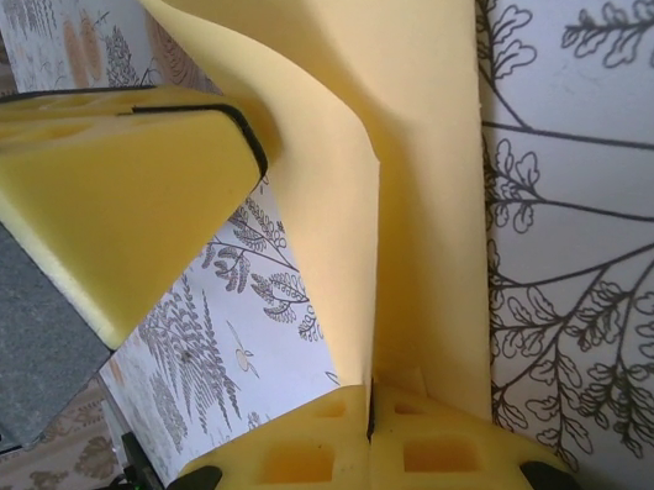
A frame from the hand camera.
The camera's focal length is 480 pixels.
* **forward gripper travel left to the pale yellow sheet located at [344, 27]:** 0.6 centimeters
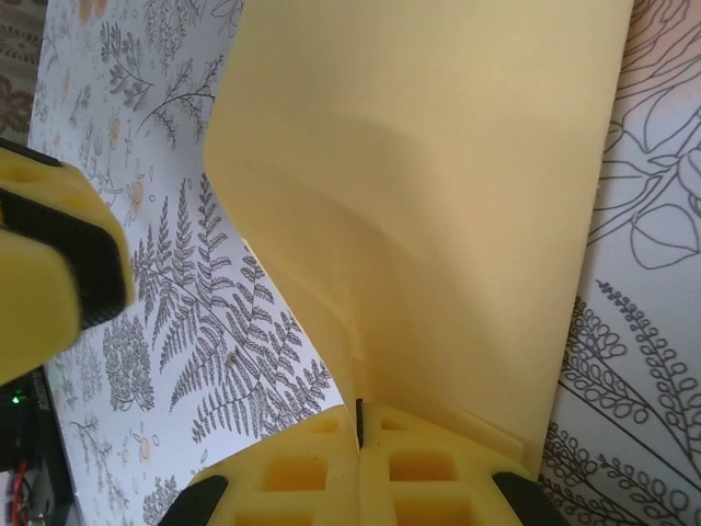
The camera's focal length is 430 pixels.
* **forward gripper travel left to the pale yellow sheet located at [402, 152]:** 2.6 centimeters
